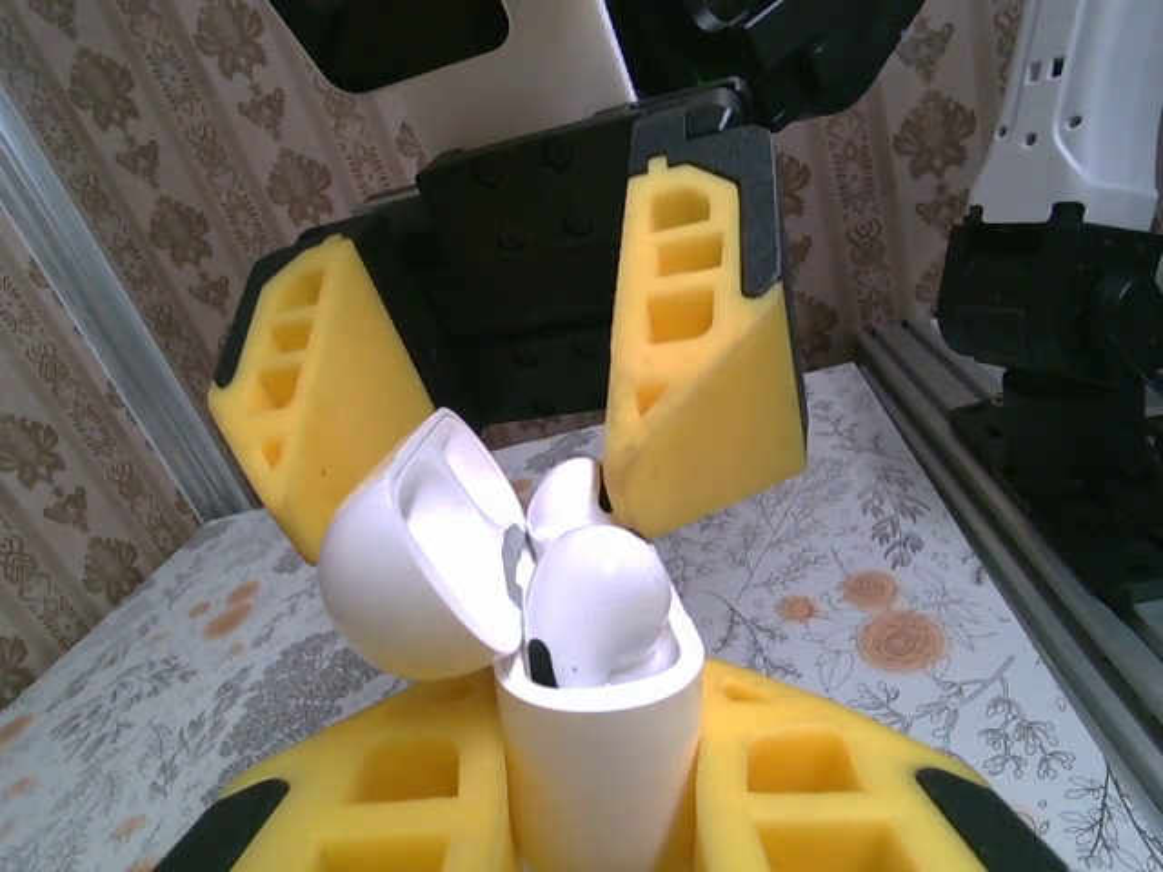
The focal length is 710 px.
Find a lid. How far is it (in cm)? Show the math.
Position in the image: (426, 558)
Endpoints: (361, 485), (516, 647)
Apparent size = √((516 − 361)² + (647 − 485)²) = 224 px
Actual size ≈ 2.1 cm
Distance = focal length × actual size / apparent size = 710 × 2.1 / 224 = 6.7 cm
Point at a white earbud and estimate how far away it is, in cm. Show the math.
Position in the image: (600, 589)
Endpoints: (525, 611), (670, 600)
Apparent size = √((670 − 525)² + (611 − 600)²) = 145 px
Actual size ≈ 1.4 cm
Distance = focal length × actual size / apparent size = 710 × 1.4 / 145 = 6.9 cm
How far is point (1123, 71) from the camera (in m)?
0.29
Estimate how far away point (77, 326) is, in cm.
71.9
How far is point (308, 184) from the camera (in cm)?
67.0
